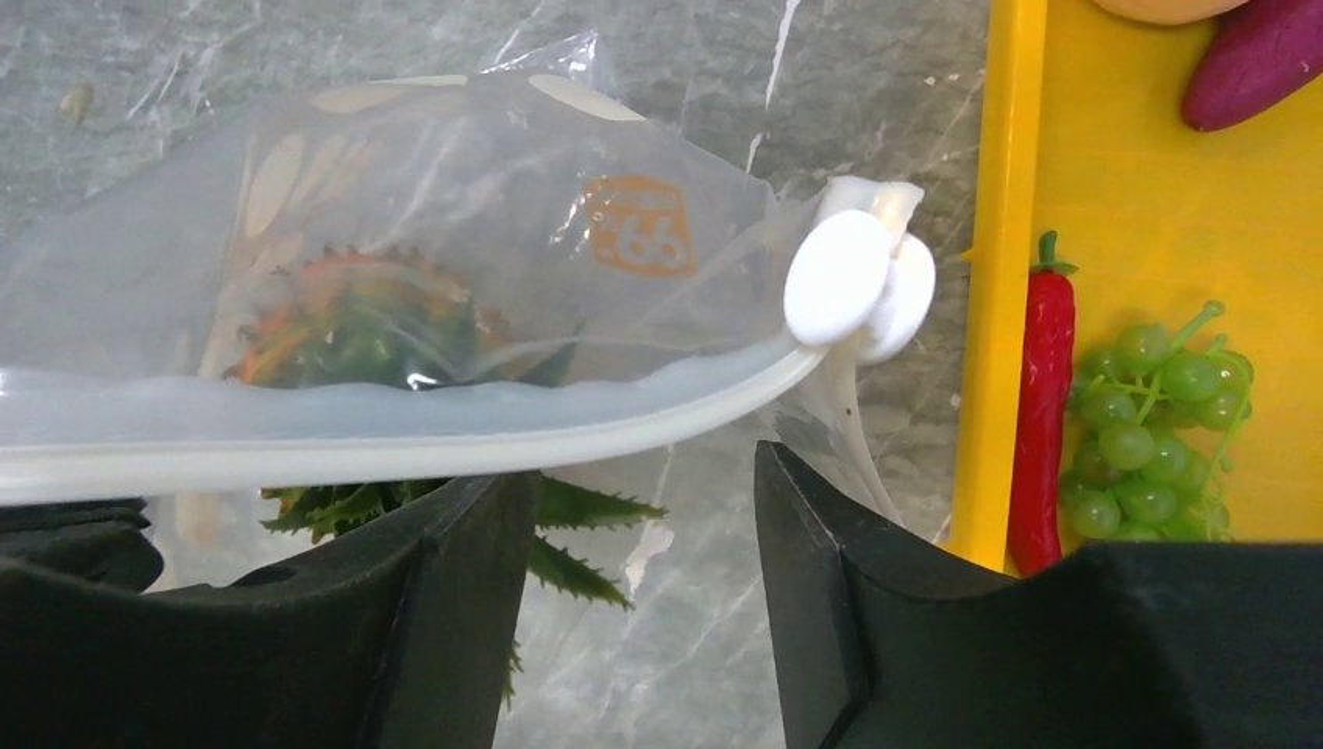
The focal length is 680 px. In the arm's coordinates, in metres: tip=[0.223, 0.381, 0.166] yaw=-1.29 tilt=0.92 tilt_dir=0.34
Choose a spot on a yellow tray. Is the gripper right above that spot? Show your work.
Yellow tray: pixel (1183, 209)
Going straight down, the gripper lands at: (690, 431)
Gap right in the image ≈ 0.218 m
Gap up in the image ≈ 0.098 m
Image right, in the arm's axes = (cos(yaw), sin(yaw)) = (cos(-1.29), sin(-1.29)) = (0.277, -0.961)
Image up, in the arm's axes = (-sin(yaw), cos(yaw)) = (0.961, 0.277)
Move = gap right × image right + gap up × image up = 0.218 × (0.277, -0.961) + 0.098 × (0.961, 0.277) = (0.155, -0.182) m
Goal = tip + move = (0.223, 0.381) + (0.155, -0.182) = (0.378, 0.199) m
Distance to move = √(0.155² + (-0.182)²) = 0.239 m
Lined up (within 0.02 m)? 0.239 ≥ 0.02, so no
